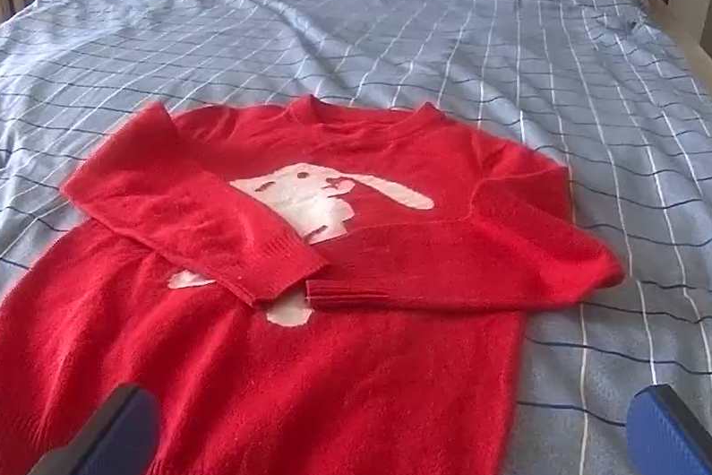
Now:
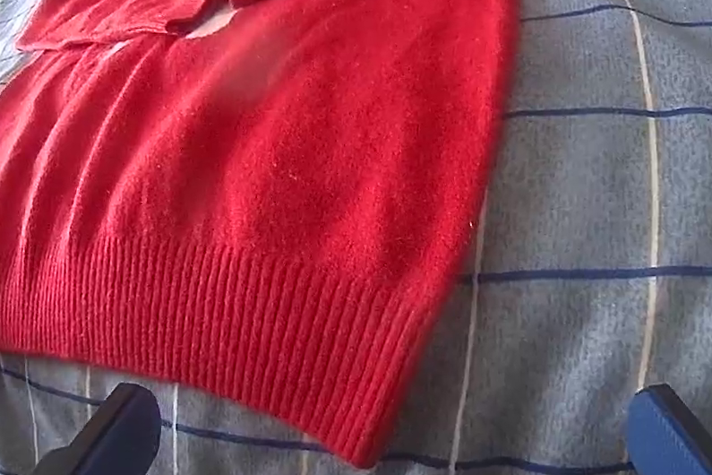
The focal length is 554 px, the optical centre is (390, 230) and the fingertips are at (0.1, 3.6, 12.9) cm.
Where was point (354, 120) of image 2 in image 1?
[407, 458]
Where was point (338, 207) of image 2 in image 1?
out of view
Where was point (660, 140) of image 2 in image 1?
out of view
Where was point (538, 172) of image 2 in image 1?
out of view
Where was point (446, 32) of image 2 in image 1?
[469, 404]
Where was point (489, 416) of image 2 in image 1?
out of view
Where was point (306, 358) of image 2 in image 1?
out of view
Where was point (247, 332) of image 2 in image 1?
out of view
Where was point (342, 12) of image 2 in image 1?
[399, 358]
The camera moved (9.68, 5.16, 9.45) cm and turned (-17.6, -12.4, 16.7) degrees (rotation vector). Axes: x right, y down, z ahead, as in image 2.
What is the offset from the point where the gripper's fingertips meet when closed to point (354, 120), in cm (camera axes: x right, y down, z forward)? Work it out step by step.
Same point in image 1: (407, 458)
Lens distortion: small
With the camera's turn undone = (407, 458) rotated by (17.6, 12.4, -16.7) degrees = (563, 252)
Parallax in x = 563 - 354 = 209 px
Pixels from centre = 563 - 390 = 173 px
Depth = (focal length × move right - pixels from centre × move ahead) / parallax = (554 × 9.68 - 173 × 9.45) / 209 = (5362.72 - 1634.85) / 209 = 3727.87 / 209 = 17.8 cm
Right of the camera = (x - centre x) × depth / focal length = (354 - 390) × 17.8 / 554 = -1.2 cm
Down from the camera = (y - centre y) × depth / focal length = (120 - 230) × 17.8 / 554 = -3.5 cm
From the fingertips = (right, down, depth) - fingertips = (-1.2, -3.5, 17.8) - (0.1, 3.6, 12.9) = (-1.3, -7.1, 4.9) cm
Between the fingers? no
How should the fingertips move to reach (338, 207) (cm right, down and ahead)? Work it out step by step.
Same point in image 1: out of view, so can't triangulate
Depth ≈ 16.2 cm
Right of the camera = (x - centre x) × depth / focal length = (338 - 390) × 16.2 / 554 = -1.5 cm
Down from the camera = (y - centre y) × depth / focal length = (207 - 230) × 16.2 / 554 = -0.7 cm
From the fingertips = (right, down, depth) - fingertips = (-1.5, -0.7, 16.2) - (0.1, 3.6, 12.9) = (-1.6, -4.3, 3.3) cm
Between the fingers? no
